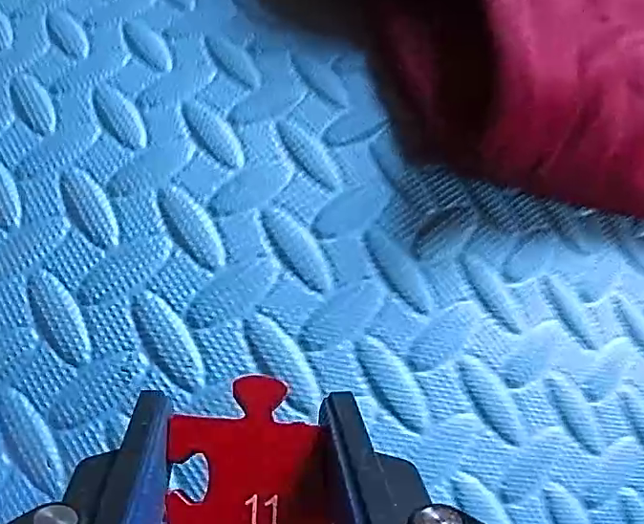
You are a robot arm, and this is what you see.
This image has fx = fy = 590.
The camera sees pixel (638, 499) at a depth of 6.4 inches.
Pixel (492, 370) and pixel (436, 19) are 5.0 inches apart.
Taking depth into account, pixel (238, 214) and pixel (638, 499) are 6.4 inches apart.
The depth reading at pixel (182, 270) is 6.4 inches.
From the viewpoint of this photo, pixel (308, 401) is 6.1 inches away.
